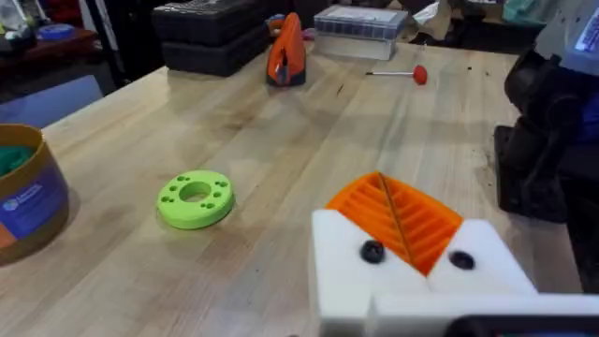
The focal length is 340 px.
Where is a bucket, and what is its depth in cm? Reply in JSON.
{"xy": [34, 190], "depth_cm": 33.7}
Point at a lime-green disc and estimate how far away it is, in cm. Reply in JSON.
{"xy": [197, 199], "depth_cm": 42.1}
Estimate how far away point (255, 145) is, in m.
0.520
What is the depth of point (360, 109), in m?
0.610
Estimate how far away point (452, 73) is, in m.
0.733
